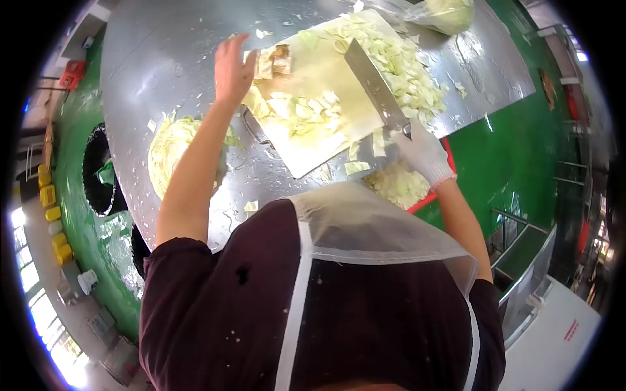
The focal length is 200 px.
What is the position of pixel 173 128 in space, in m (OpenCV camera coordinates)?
(-0.347, -0.182, 0.362)

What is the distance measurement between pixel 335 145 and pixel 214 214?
340 mm

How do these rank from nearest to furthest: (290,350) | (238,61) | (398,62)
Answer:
(290,350)
(238,61)
(398,62)

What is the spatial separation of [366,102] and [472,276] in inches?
15.42

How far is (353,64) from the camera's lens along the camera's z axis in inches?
14.07

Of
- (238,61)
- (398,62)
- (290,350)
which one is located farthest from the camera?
(398,62)

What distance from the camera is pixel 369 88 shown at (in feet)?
1.214

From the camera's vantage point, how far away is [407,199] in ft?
3.271

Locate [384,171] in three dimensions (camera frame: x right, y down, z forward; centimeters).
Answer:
(33.7, -16.3, 96.3)

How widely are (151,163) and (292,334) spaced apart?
513mm

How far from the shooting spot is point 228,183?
0.442 meters

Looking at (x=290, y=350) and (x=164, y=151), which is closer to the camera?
(x=290, y=350)

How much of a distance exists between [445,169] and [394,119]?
0.497 feet

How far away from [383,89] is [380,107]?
53 millimetres

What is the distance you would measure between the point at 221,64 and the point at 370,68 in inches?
10.84

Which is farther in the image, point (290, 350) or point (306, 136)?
point (306, 136)

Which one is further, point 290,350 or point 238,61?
point 238,61

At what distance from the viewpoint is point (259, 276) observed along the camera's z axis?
0.161m

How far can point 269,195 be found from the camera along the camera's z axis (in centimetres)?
44.9

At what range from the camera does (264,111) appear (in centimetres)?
38.7

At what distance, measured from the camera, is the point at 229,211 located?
45.4 centimetres

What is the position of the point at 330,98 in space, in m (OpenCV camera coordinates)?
(0.026, -0.224, 0.381)

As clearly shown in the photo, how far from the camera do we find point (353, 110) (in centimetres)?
40.1
